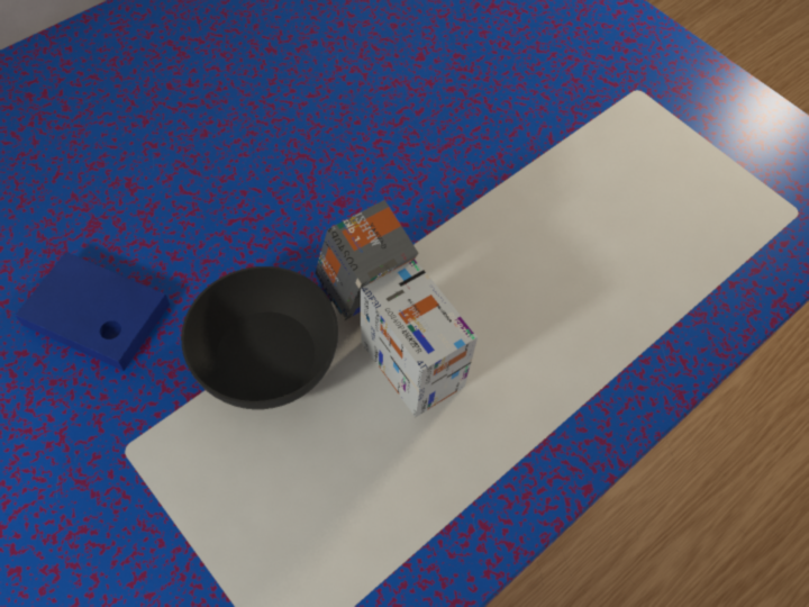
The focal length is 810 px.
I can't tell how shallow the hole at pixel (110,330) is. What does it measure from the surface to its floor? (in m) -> approximately 0.011 m
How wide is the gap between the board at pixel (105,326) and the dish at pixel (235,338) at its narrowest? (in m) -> approximately 0.041 m
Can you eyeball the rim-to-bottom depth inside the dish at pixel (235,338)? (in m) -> approximately 0.040 m
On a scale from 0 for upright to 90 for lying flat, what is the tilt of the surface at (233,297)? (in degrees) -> approximately 28°
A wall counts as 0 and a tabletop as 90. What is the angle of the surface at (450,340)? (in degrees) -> approximately 90°
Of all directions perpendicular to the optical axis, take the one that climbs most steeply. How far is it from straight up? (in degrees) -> approximately 60°
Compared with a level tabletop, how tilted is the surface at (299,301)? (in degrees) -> approximately 57°
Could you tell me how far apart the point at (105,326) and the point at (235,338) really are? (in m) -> approximately 0.106 m
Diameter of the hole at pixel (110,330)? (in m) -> approximately 0.017 m
